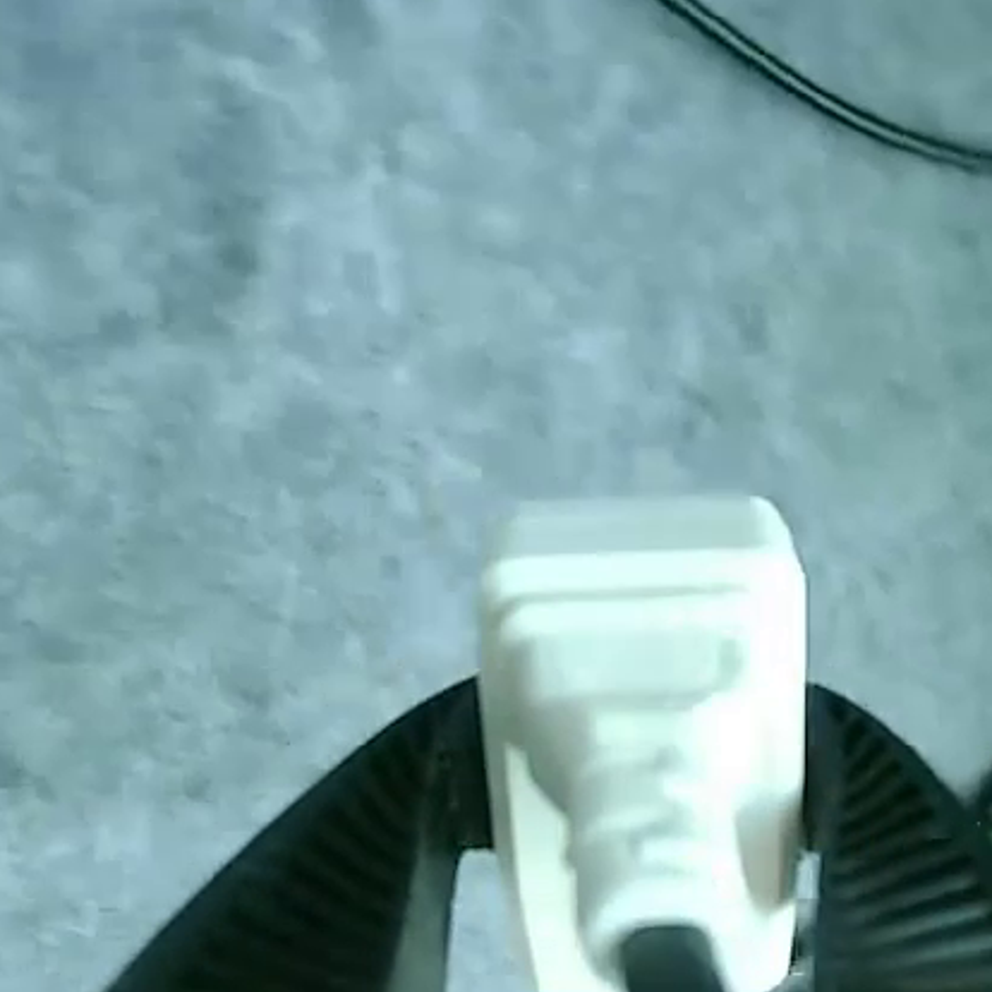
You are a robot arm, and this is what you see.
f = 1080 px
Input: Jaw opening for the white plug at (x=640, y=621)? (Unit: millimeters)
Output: 32 mm
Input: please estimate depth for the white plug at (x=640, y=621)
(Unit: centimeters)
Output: 10.4 cm
